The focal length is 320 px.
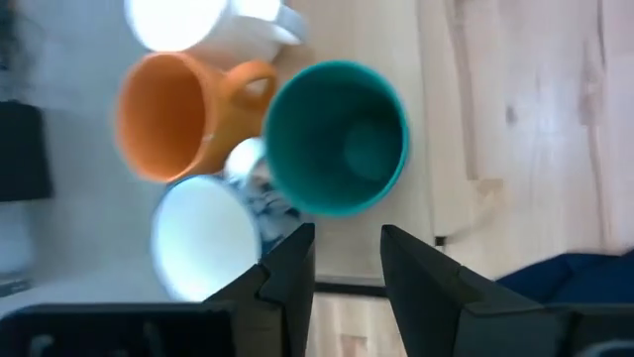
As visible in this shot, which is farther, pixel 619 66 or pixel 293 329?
pixel 619 66

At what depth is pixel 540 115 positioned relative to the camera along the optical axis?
0.331 meters

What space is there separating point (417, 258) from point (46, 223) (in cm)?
261.6

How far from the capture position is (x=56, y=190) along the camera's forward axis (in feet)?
6.331

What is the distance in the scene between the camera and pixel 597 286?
0.302 metres

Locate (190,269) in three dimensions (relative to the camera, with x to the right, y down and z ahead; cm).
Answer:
(-8.1, 5.5, 20.0)

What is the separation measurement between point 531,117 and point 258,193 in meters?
0.305

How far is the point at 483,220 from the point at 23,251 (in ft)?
9.279

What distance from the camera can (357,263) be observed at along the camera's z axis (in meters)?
0.269

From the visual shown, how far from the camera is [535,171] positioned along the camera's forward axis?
336 mm

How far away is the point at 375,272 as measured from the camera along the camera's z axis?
26.3 centimetres

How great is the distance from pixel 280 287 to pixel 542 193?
0.363m

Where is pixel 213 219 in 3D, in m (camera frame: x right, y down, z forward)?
(-0.063, 0.023, 0.190)

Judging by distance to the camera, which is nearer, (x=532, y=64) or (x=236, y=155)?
(x=236, y=155)

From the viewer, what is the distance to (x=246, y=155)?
187 mm

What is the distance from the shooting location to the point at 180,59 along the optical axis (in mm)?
207

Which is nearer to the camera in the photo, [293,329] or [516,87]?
[293,329]

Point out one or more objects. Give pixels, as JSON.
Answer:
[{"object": "dark green mug", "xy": [337, 139]}]
